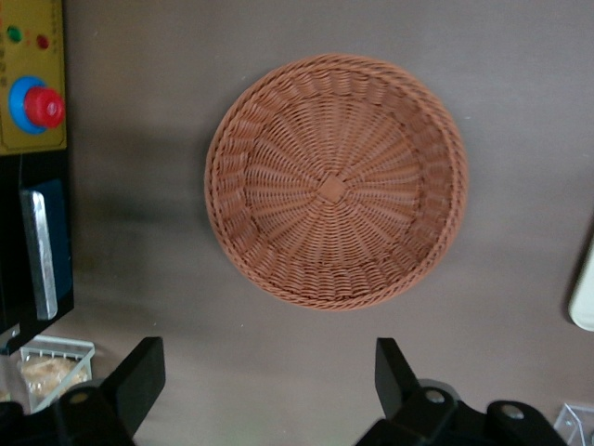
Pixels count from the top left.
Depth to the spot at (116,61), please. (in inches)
16.9 in or so.
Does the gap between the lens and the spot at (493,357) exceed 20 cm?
yes
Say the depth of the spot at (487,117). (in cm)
Looks like 41.7 cm.
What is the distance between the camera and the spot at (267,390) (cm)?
Somewhere near 57.3 cm.
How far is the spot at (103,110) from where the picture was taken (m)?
Roughly 0.448 m from the viewpoint.
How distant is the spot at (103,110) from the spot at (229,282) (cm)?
27.7 cm or so.
